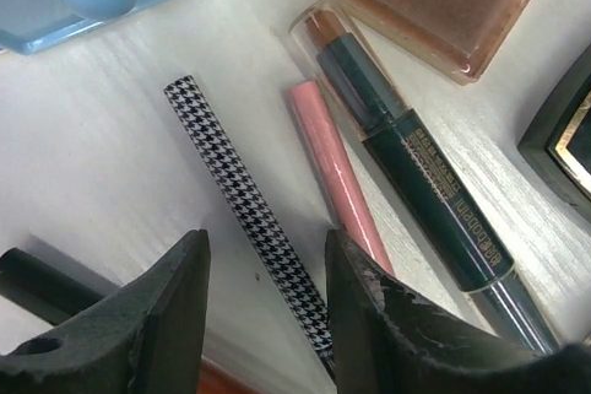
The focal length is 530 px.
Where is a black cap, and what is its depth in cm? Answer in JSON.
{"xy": [39, 286], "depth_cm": 14.8}
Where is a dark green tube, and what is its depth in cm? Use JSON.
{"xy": [413, 173], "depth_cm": 14.0}
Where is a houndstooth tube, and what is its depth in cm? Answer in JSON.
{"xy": [242, 192], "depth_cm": 15.0}
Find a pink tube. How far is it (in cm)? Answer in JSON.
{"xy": [334, 167], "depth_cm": 14.5}
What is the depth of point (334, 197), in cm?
14.7
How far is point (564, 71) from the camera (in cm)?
14.8
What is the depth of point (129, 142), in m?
0.154
